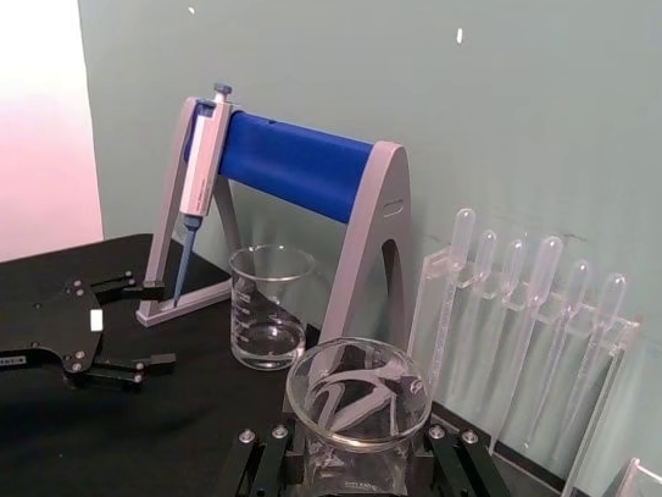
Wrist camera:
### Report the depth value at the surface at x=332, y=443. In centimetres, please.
About 13.5 cm

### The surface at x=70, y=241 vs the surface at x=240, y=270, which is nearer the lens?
The surface at x=240, y=270

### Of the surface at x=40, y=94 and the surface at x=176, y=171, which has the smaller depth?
The surface at x=176, y=171

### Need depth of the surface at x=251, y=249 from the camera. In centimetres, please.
About 56.1 cm

